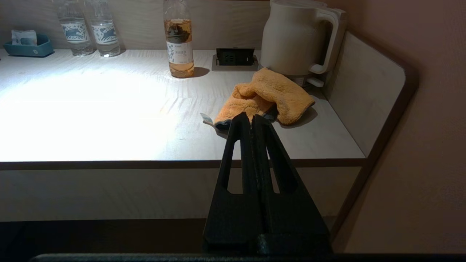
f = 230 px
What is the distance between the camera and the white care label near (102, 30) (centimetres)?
66.3 cm
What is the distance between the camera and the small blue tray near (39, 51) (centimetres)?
68.3 cm
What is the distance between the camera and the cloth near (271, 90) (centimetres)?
44.3 cm
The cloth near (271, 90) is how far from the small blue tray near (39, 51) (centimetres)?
70.6 cm
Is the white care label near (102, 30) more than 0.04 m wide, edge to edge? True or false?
true
